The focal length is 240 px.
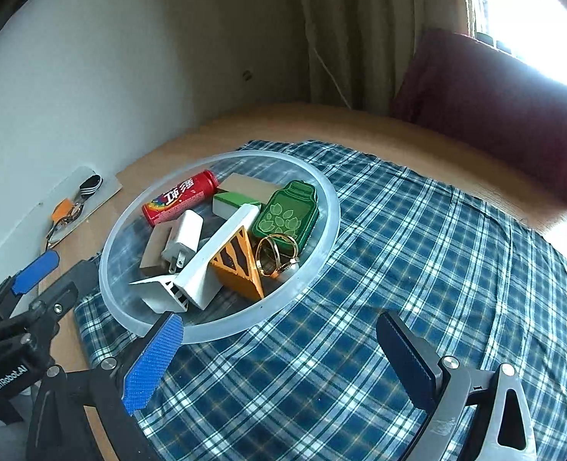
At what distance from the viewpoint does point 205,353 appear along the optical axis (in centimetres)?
14.2

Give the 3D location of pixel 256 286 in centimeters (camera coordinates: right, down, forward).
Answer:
(-1.8, 3.7, 15.5)

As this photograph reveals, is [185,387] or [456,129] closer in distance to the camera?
[185,387]

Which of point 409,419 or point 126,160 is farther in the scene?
point 126,160

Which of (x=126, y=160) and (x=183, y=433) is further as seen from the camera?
(x=126, y=160)

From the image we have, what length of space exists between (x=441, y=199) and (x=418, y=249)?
93 millimetres

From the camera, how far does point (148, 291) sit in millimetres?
152

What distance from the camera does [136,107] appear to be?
0.42 m

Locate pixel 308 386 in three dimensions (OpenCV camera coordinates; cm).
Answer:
(1.6, 9.3, 12.0)

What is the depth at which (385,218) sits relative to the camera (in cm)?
21.4

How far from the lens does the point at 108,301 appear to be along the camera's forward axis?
14.0cm

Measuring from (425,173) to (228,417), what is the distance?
0.33 metres

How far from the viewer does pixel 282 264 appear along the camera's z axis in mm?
171

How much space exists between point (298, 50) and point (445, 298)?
2.504ft

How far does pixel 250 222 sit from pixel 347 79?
2.142 ft

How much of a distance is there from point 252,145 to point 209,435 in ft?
1.25

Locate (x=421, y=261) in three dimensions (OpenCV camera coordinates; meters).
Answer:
(0.115, 0.025, 0.173)

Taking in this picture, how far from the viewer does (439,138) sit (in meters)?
0.36

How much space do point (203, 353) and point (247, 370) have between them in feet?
0.11

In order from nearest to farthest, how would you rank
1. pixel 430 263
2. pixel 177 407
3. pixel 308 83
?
pixel 177 407
pixel 430 263
pixel 308 83

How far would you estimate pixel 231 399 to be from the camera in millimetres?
117

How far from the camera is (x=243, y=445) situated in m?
0.10

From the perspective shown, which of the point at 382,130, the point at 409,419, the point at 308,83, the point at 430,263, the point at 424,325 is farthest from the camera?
the point at 308,83
